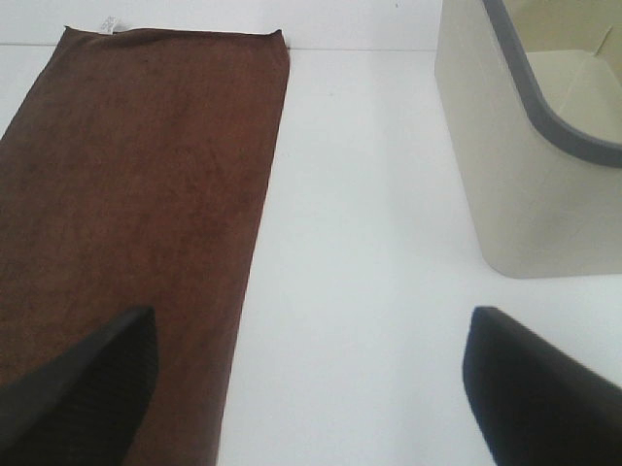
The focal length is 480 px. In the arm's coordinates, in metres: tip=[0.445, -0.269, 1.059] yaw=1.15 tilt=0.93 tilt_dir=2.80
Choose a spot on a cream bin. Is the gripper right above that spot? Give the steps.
Cream bin: pixel (525, 165)
Going straight down, the gripper lands at: (345, 464)
Gap right in the image: about 0.139 m
Gap up in the image: about 0.176 m
Image right, in the arm's axes = (cos(yaw), sin(yaw)) = (cos(1.15), sin(1.15)) = (0.408, 0.913)
Image up, in the arm's axes = (-sin(yaw), cos(yaw)) = (-0.913, 0.408)
Move = gap right * image right + gap up * image up = 0.139 * (0.408, 0.913) + 0.176 * (-0.913, 0.408) = (-0.104, 0.199) m
Goal = tip + move = (0.445, -0.269) + (-0.104, 0.199) = (0.341, -0.070) m
Length of the move = sqrt((-0.104)^2 + 0.199^2) = 0.225 m
Lined up (within 0.02 m)? 0.225 >= 0.02, so no
